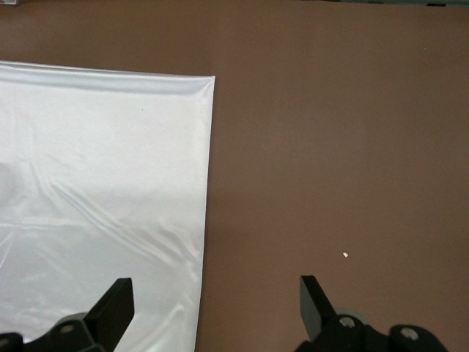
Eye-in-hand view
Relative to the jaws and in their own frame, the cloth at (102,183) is 9 in to the left, 0 in up and 14 in forward.
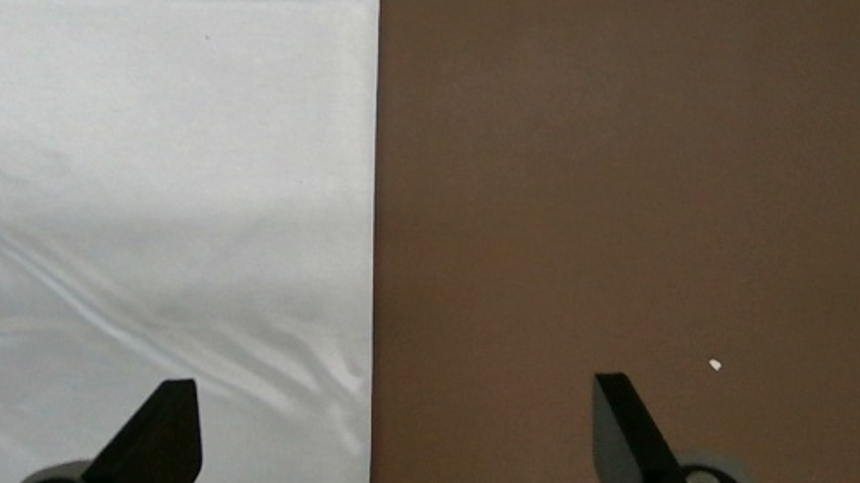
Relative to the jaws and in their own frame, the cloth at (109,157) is 10 in to the left, 0 in up and 15 in forward.
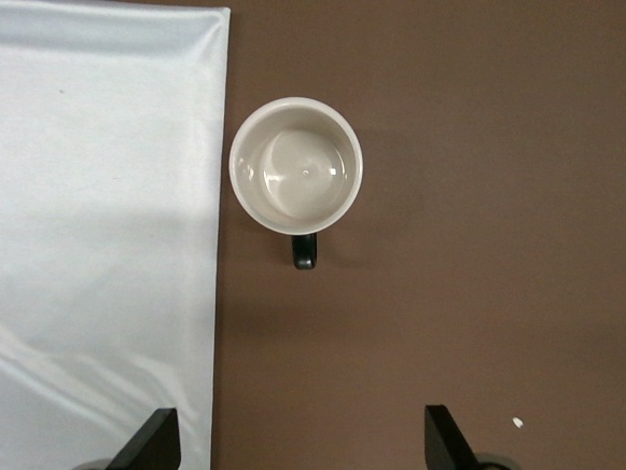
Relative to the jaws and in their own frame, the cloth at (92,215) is 8 in to the left, 3 in up and 8 in forward.
